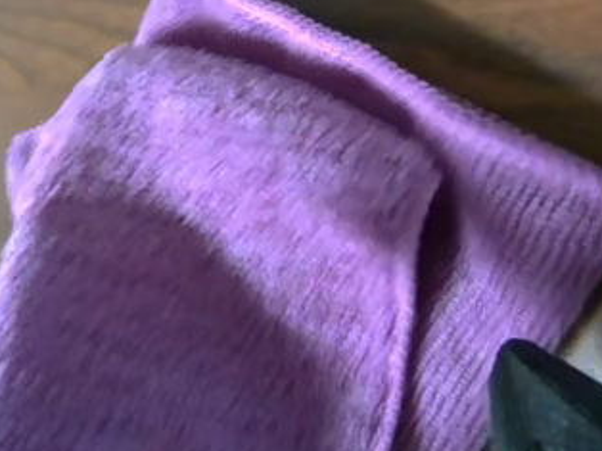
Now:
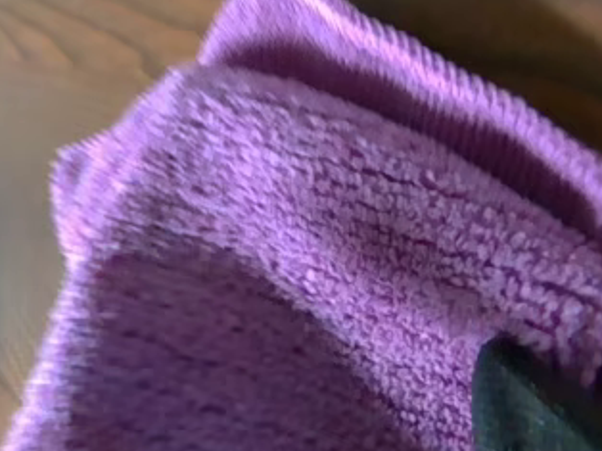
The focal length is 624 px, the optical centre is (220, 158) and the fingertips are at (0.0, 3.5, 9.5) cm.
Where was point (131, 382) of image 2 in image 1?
[67, 298]
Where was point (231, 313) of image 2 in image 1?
[150, 241]
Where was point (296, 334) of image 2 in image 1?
[203, 254]
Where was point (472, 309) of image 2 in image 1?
[328, 198]
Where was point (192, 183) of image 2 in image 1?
[116, 135]
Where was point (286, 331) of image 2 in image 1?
[196, 251]
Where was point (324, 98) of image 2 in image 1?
[223, 59]
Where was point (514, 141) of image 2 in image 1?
[364, 75]
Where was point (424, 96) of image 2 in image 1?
[299, 50]
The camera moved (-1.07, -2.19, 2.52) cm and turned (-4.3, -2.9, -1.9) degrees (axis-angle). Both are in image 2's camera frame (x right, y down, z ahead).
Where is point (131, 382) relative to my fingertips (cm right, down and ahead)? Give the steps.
Same point in image 1: (67, 298)
Lens distortion: small
Corrected for the turn = (67, 298) rotated by (4.3, 2.9, 1.9) degrees = (98, 244)
Parallax in y = 244 - 382 = -138 px
Pixels from centre = 244 - 158 = 86 px
Depth = (focal length * move down - pixels from centre * move ahead) / parallax = (624 * (-2.19) - 86 * 2.52) / (-138) = (-1366.56 - 216.72) / (-138) = -1583.28 / (-138) = 11.5 cm
Right of the camera = (x - centre x) * depth / focal length = (131 - 220) * 11.5 / 624 = -1.6 cm
Down from the camera = (y - centre y) * depth / focal length = (382 - 158) * 11.5 / 624 = 4.1 cm
From the fingertips = (right, down, depth) - fingertips = (-1.6, 4.1, 11.5) - (0.0, 3.5, 9.5) = (-1.6, 0.6, 2.0) cm
Between the fingers? no
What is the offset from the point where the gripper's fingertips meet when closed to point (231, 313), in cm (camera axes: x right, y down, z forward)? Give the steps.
Same point in image 1: (150, 241)
Lens distortion: small
Corrected for the turn = (150, 241) rotated by (4.3, 2.9, 1.9) degrees = (180, 192)
Parallax in y = 192 - 313 = -121 px
Pixels from centre = 192 - 158 = 34 px
Depth = (focal length * move down - pixels from centre * move ahead) / parallax = (624 * (-2.19) - 34 * 2.52) / (-121) = (-1366.56 - 85.68) / (-121) = -1452.24 / (-121) = 12.0 cm
Right of the camera = (x - centre x) * depth / focal length = (231 - 220) * 12.0 / 624 = 0.2 cm
Down from the camera = (y - centre y) * depth / focal length = (313 - 158) * 12.0 / 624 = 3.0 cm
From the fingertips = (right, down, depth) - fingertips = (0.2, 3.0, 12.0) - (0.0, 3.5, 9.5) = (0.2, -0.5, 2.5) cm
Between the fingers? no
